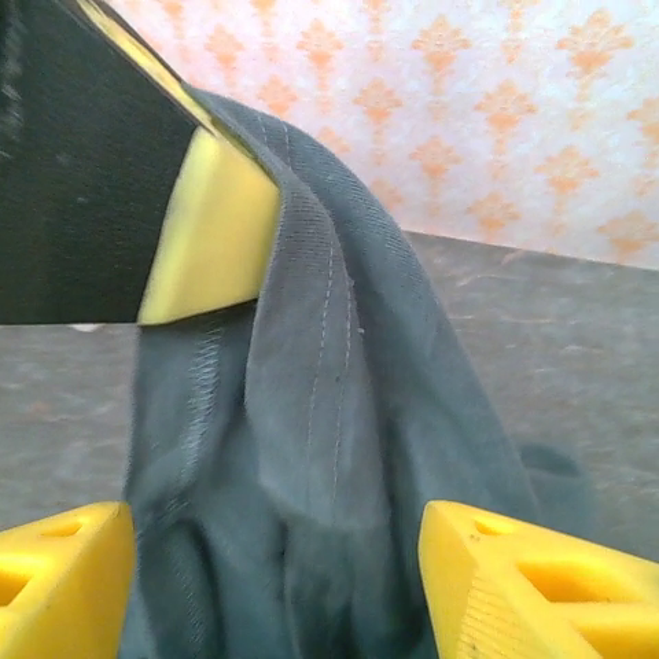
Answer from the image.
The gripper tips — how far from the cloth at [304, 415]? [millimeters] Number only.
25
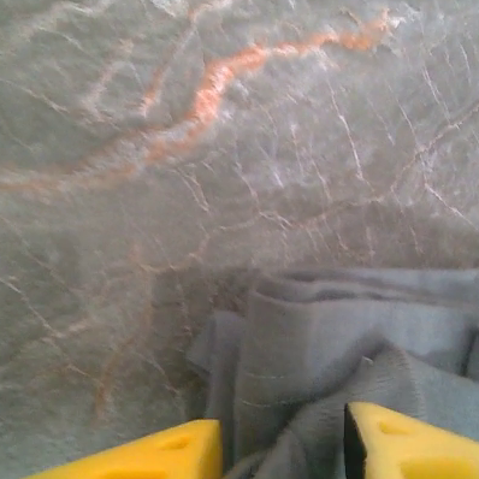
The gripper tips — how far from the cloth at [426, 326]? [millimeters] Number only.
62
